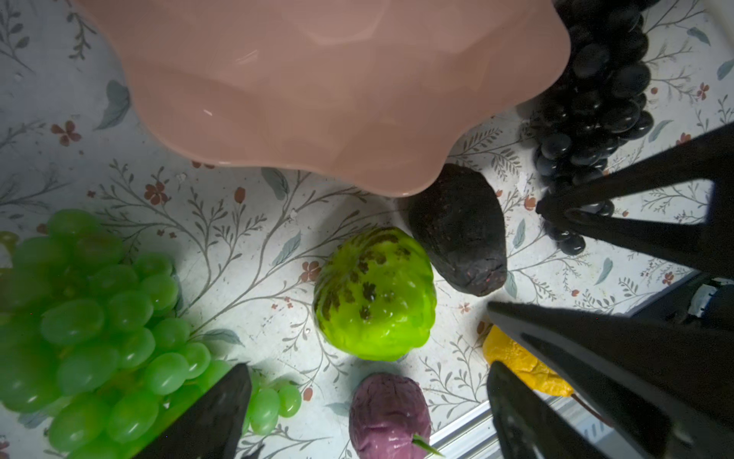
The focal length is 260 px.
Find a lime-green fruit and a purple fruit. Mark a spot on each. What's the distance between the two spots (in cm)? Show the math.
Lime-green fruit: at (375, 294), depth ≈ 12.5 cm
Purple fruit: at (390, 418), depth ≈ 16.5 cm
Difference across the image ≈ 8.5 cm
Depth difference = 16.5 - 12.5 = 4.0 cm
Total distance = √(difference across the image² + depth difference²) = √(8.5² + 4.0²) = 9.4 cm
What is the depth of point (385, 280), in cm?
12.6
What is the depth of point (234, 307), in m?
0.177
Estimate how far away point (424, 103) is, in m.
0.143
